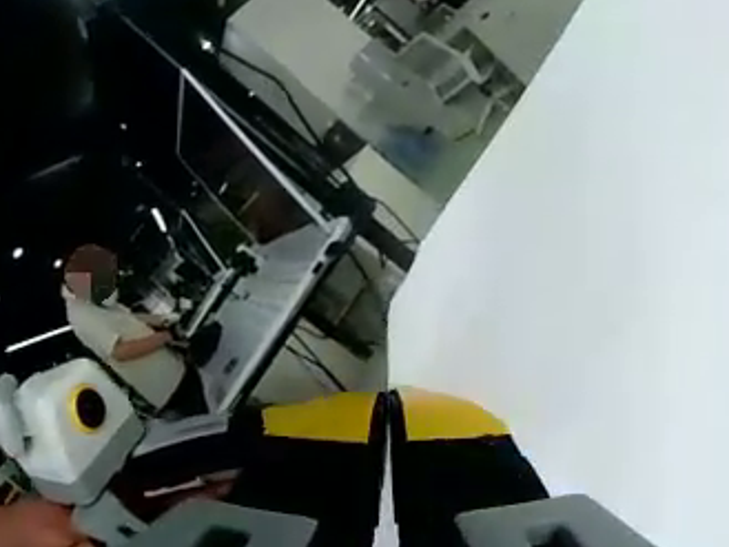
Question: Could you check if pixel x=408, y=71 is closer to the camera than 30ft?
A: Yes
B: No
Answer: A

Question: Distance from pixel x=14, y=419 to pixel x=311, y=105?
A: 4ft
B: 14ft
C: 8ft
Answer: B

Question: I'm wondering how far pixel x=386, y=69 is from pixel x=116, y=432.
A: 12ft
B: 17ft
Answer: A

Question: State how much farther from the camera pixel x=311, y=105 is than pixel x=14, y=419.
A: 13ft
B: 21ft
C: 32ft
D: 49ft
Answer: A

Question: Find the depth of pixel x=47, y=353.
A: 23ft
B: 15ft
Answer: B

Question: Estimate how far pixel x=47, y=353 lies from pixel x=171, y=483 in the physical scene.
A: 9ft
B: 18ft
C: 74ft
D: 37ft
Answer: B

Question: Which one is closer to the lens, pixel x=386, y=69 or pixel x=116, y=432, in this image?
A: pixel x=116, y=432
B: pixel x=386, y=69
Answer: A

